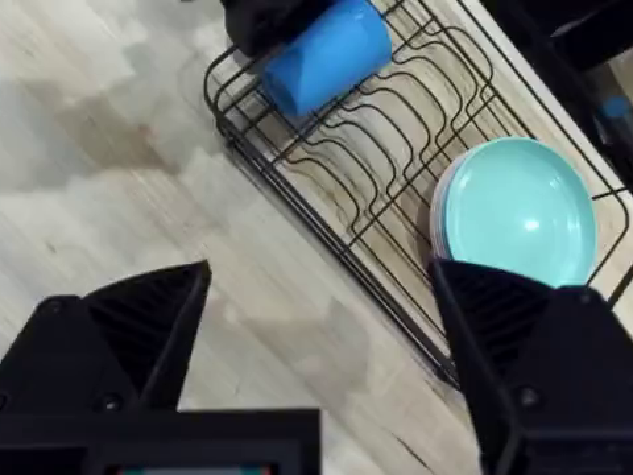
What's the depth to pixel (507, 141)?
18.6 inches.
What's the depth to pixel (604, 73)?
62.7 inches.
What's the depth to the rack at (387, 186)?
19.6 inches.
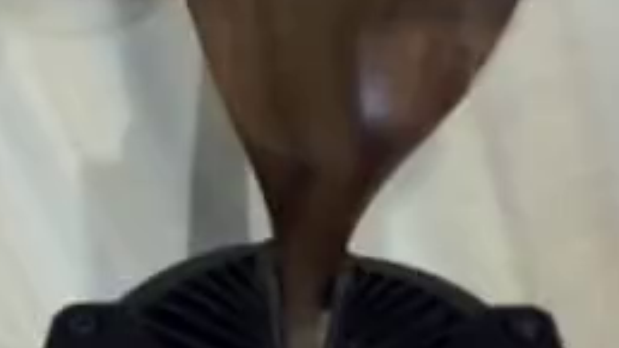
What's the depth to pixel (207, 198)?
12.5 inches.
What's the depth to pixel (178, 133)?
12.1 inches.
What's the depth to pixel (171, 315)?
6.6 inches.
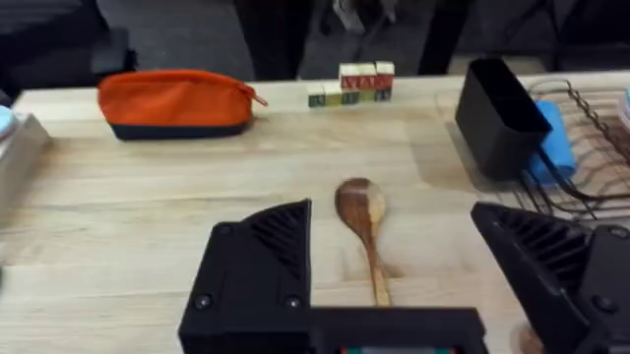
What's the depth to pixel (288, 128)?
23.7 inches.
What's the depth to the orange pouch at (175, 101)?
21.6 inches.
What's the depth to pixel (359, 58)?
88.5 inches.
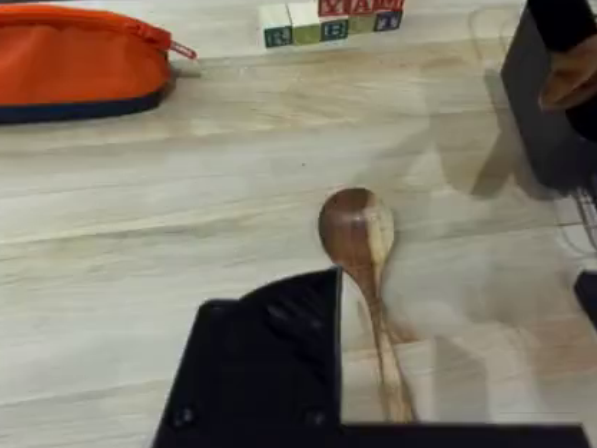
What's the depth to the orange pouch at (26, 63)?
18.8 inches.
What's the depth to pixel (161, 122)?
20.9 inches.
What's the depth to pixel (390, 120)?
20.9 inches.
